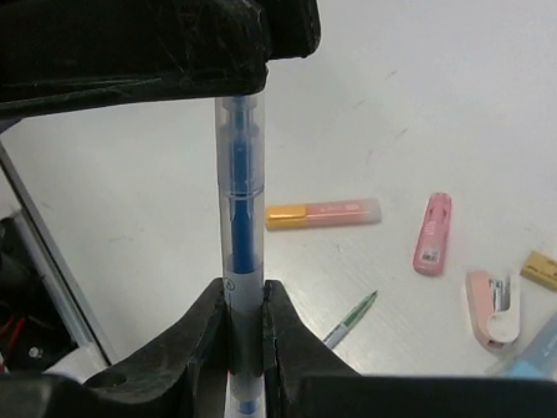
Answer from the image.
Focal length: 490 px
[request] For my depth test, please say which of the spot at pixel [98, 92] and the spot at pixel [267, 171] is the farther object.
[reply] The spot at pixel [267, 171].
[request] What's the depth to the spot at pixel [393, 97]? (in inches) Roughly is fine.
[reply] Approx. 22 inches.
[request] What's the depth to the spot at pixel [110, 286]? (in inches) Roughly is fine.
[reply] Approx. 20 inches.
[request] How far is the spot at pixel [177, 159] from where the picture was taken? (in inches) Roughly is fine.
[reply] Approx. 23 inches.
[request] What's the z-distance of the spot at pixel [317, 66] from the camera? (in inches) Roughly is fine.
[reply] Approx. 24 inches.
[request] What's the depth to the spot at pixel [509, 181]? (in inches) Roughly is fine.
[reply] Approx. 19 inches.
